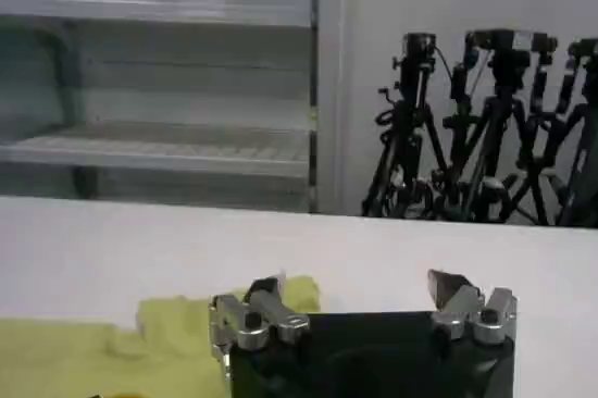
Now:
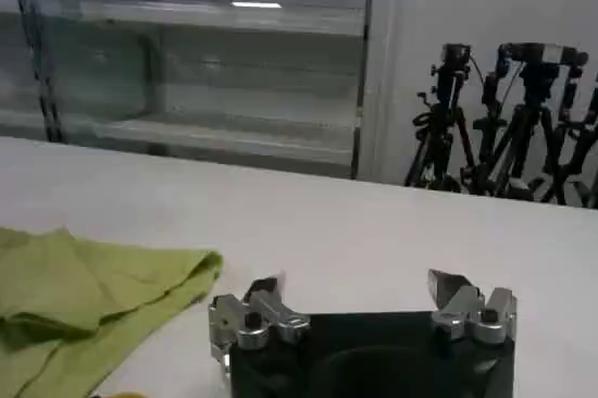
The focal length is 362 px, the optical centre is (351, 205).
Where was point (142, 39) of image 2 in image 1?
[50, 39]
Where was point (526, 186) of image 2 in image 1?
[501, 184]
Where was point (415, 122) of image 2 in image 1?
[378, 121]
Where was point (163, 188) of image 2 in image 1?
[39, 256]
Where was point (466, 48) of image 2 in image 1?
[431, 37]
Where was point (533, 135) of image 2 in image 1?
[505, 130]
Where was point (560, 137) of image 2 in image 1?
[533, 130]
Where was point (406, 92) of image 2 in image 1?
[364, 87]
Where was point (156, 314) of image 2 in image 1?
out of view
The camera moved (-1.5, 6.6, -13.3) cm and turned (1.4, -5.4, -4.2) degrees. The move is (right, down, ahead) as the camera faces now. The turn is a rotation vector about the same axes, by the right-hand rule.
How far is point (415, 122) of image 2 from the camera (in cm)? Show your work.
In image 1: (378, 121)
Lens distortion: small
Without the rotation = (378, 121) rotated by (-1.4, 5.4, 4.2) degrees = (418, 133)
Disparity in y = 133 - 122 = 11 px
Pixels from centre = 133 - 205 = -72 px
Depth = (focal length × move down - pixels from centre × move ahead) / disparity = (362 × 6.6 - (-72) × (-13.3)) / 11 = (2389.2 - 957.6) / 11 = 1431.6 / 11 = 130.1 cm
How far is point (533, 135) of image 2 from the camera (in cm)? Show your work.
In image 1: (505, 130)
Lens distortion: small
Without the rotation = (505, 130) rotated by (-1.4, 5.4, 4.2) degrees = (551, 149)
Disparity in x = 551 - 533 = 18 px
Pixels from centre = 551 - 351 = 200 px
Depth = (focal length × move right - pixels from centre × move ahead) / disparity = (362 × (-1.5) - 200 × (-13.3)) / 18 = (-543 - (-2660)) / 18 = 2117 / 18 = 117.6 cm
